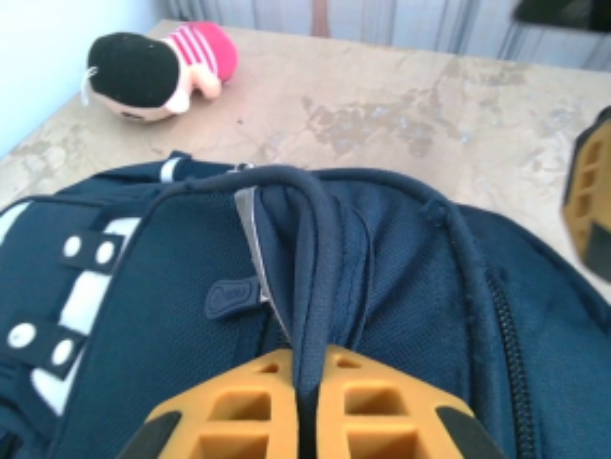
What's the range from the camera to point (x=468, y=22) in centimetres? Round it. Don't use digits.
Fifty-four centimetres.
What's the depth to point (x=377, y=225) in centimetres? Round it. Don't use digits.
Twelve centimetres.
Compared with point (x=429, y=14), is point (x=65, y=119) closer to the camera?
Yes.
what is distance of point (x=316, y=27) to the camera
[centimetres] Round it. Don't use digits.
Sixty-three centimetres.
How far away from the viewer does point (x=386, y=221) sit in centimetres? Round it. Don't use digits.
Twelve centimetres.
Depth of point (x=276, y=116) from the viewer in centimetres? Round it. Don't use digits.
Forty-five centimetres.
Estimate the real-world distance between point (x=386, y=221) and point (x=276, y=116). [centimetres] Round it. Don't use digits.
Thirty-six centimetres.
